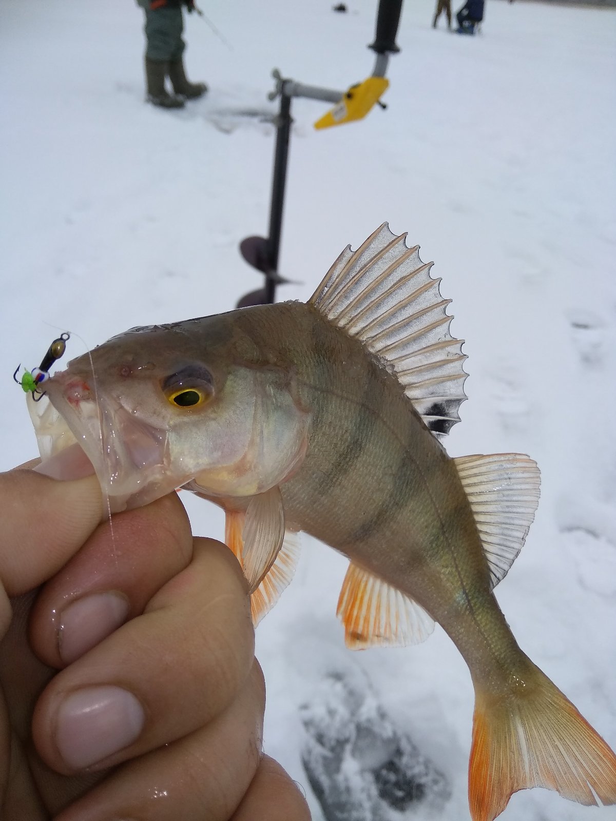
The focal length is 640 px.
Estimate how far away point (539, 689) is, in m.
1.000
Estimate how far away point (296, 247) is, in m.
2.933
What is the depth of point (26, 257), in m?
2.534
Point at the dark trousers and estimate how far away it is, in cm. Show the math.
Pixel: (164, 34)
Endpoints: (164, 6), (164, 61)
Span in pixels = 61 - 6 = 55 px
Physical span ≈ 36.9 cm
Depth = focal length × physical span / span in pixels = 640 × 36.9 / 55 = 429.4 cm
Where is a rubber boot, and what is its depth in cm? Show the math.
Pixel: (159, 85)
Endpoints: (149, 57), (168, 108)
Span in pixels = √((168 - 149)² + (108 - 57)²) = 54 px
Physical span ≈ 37.5 cm
Depth = focal length × physical span / span in pixels = 640 × 37.5 / 54 = 444.4 cm
